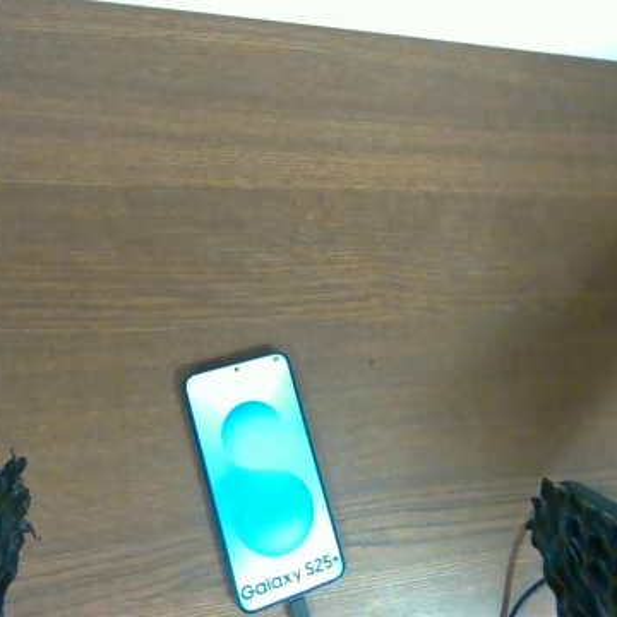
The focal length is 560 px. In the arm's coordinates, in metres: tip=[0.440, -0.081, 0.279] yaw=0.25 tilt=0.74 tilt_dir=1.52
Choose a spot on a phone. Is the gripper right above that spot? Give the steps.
Phone: pixel (276, 525)
Going straight down, the gripper lands at: (173, 463)
Error right in the image ~ 0.068 m
Error up in the image ~ -0.039 m
Image right, in the arm's axes = (cos(yaw), sin(yaw)) = (cos(0.25), sin(0.25)) = (0.969, 0.247)
Image up, in the arm's axes = (-sin(yaw), cos(yaw)) = (-0.247, 0.969)
Move = error right * image right + error up * image up = 0.068 * (0.969, 0.247) + (-0.039) * (-0.247, 0.969) = (0.076, -0.021) m
Target = tip + move = (0.440, -0.081) + (0.076, -0.021) = (0.516, -0.102) m
Distance to move = sqrt(0.076**2 + (-0.021)**2) = 0.079 m
Lined up (within 0.02 m)? 0.079 >= 0.02, so no
